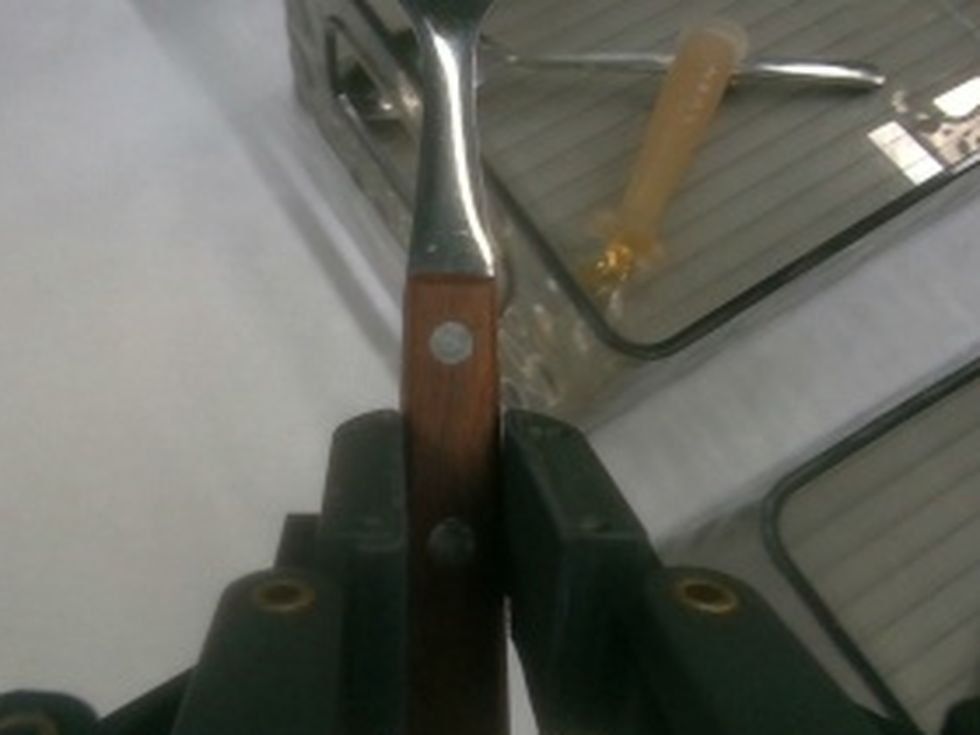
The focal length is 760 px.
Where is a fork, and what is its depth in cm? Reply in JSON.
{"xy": [449, 299], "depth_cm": 8.9}
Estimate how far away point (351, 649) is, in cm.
7.1
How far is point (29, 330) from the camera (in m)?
0.225
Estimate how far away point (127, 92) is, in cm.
25.1
